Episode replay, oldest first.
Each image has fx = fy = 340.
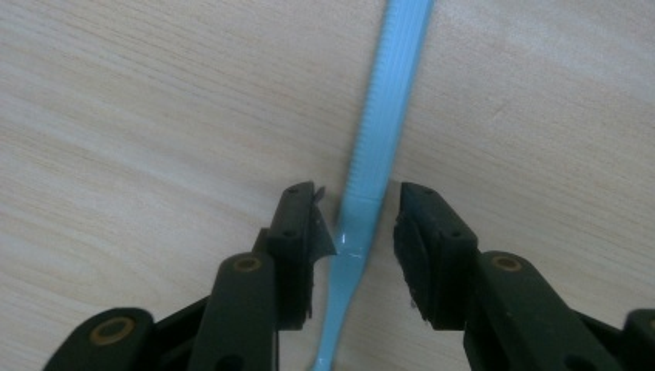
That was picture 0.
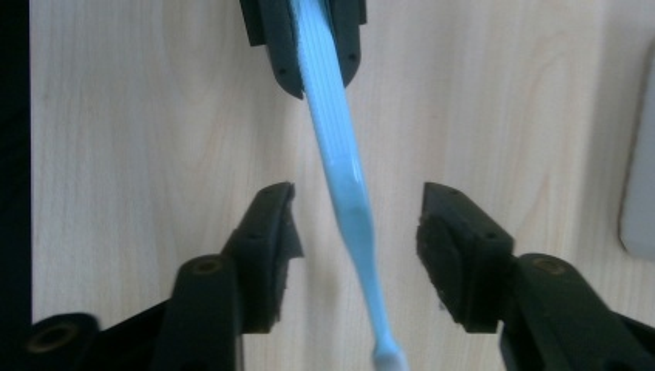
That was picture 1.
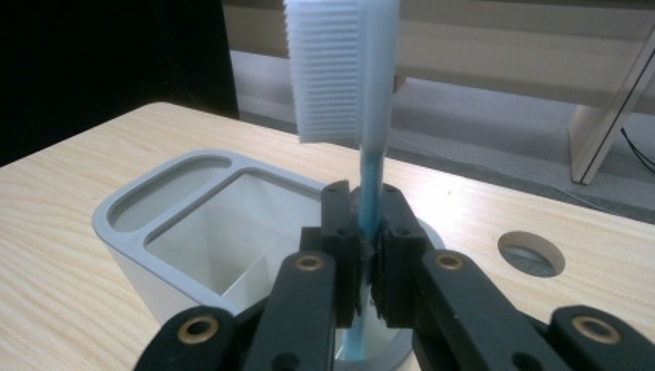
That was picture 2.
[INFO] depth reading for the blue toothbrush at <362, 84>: 7 cm.
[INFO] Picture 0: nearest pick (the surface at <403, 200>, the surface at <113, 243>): The surface at <403, 200>.
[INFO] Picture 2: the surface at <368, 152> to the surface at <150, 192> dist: 14 cm.
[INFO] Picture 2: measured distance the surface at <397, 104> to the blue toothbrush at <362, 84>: 199 cm.
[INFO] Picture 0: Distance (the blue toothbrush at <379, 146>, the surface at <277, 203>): 4 cm.
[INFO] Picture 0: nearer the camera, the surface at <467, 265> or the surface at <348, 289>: The surface at <467, 265>.
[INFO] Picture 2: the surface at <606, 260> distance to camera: 26 cm.
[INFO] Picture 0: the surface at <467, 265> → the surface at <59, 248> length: 14 cm.
